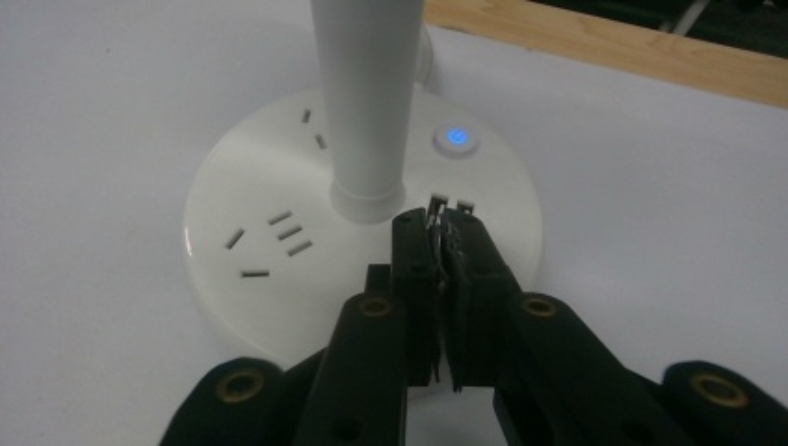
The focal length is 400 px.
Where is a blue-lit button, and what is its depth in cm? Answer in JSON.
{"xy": [456, 142], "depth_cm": 14.5}
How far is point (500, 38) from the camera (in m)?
0.273
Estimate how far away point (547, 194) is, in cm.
17.8
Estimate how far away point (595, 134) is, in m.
0.202
